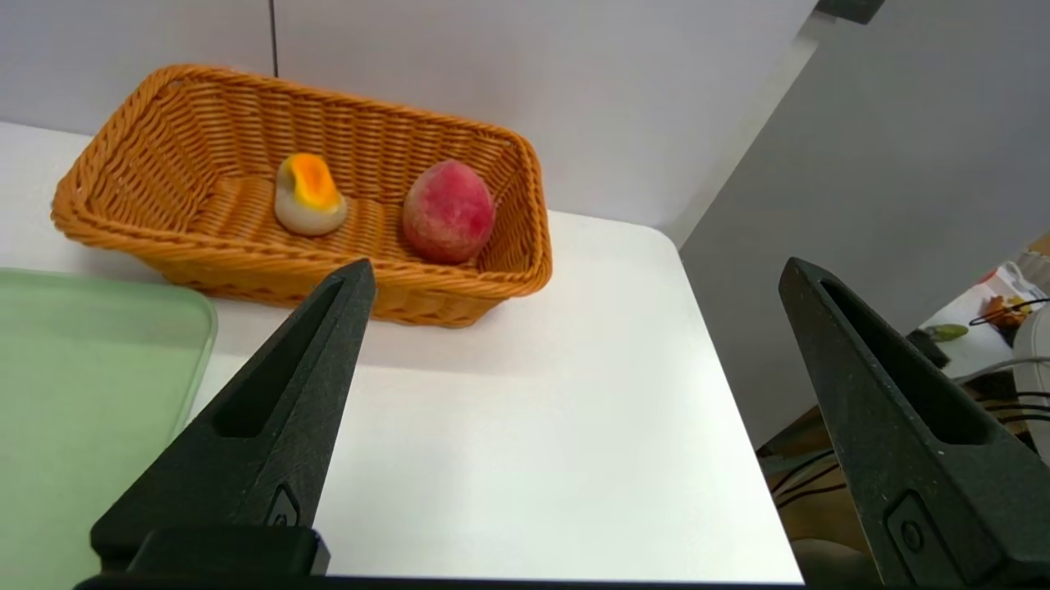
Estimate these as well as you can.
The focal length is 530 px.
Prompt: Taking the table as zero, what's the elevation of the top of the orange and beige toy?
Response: 6.0 cm

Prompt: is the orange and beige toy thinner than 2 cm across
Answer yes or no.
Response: No

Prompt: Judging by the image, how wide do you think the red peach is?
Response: 7.3 cm

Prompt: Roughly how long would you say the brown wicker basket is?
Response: 29.5 cm

